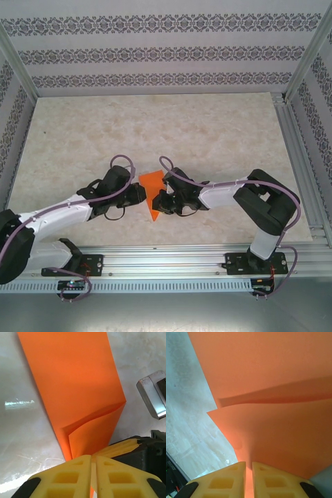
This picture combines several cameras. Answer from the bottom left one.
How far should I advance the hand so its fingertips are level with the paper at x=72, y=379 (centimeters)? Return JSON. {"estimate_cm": 8.3}
